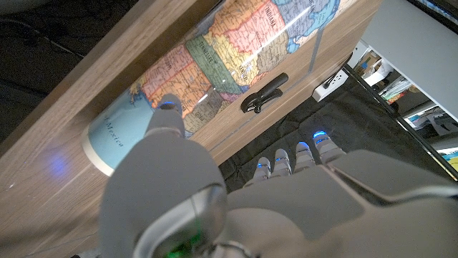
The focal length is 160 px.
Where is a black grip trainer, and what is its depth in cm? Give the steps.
Position in the image: (265, 93)
Opposite edges: (243, 112), (288, 76)
Apparent size = √((288 - 243)² + (112 - 76)²) = 58 px
True size ≈ 16.1 cm
Depth = focal length · true size / apparent size = 160 · 16.1 / 58 = 44.4 cm
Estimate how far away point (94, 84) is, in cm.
20.9
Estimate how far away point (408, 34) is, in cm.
134.6
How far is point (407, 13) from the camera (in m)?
1.375
